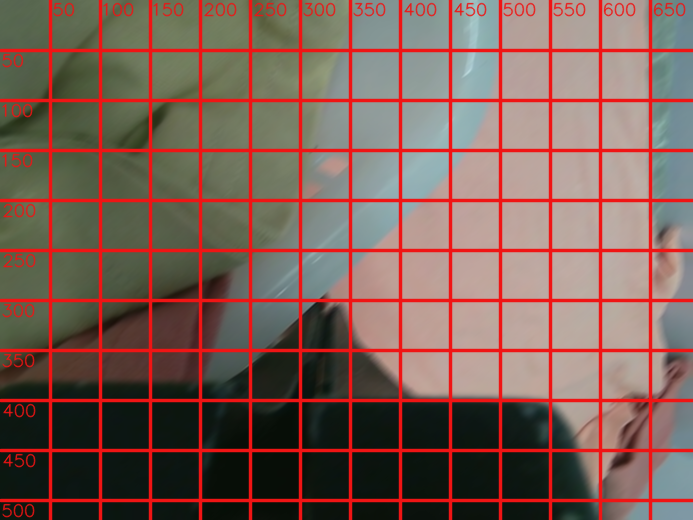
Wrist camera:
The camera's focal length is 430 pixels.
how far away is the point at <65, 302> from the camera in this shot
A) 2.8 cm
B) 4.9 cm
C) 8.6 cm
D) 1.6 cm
C
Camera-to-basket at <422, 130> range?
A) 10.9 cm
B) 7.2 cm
A
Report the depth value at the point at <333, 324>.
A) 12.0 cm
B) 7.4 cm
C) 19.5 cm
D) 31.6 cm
A
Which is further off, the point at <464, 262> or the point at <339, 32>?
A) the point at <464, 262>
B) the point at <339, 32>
A
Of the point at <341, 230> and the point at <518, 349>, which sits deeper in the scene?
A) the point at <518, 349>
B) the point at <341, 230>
A
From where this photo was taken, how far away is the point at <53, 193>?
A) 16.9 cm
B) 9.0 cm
B
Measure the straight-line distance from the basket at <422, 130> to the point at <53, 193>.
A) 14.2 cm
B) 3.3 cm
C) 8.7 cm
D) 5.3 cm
C
